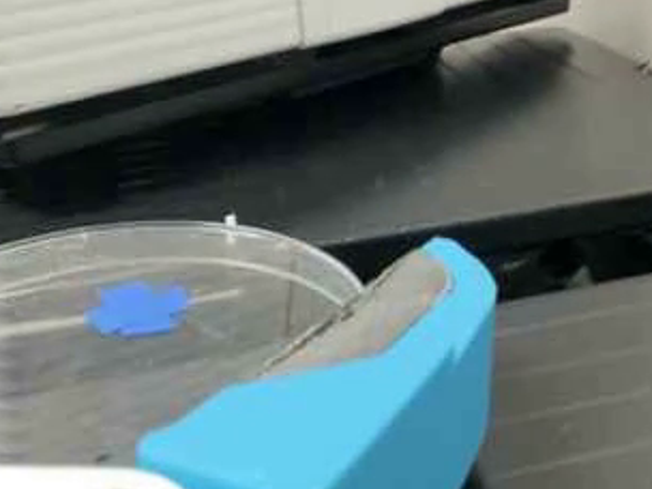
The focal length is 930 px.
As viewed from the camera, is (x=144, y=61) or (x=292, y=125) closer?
(x=144, y=61)

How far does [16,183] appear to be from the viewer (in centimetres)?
37.2

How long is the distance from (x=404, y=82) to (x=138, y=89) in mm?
146

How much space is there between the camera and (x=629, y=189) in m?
0.30

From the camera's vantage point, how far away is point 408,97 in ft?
1.37

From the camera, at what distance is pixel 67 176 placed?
0.37 meters

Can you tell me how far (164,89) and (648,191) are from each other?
0.18m

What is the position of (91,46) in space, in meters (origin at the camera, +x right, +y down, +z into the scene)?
(-0.078, -0.067, 0.319)

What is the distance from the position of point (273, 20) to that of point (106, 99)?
0.237ft

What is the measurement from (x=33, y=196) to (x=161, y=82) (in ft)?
0.20

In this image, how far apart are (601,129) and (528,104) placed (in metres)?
0.05

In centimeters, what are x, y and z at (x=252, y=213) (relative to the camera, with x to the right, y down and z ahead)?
(-2.4, -1.1, 31.5)

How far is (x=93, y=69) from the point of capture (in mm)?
322

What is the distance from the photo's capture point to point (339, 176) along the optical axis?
0.34 meters

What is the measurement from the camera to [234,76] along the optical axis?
0.37 meters

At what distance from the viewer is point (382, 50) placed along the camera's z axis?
41.3 centimetres

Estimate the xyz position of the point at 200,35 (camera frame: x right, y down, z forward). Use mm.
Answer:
(-46, -77, 344)

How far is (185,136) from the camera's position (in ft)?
1.31

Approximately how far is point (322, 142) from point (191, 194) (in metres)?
0.06
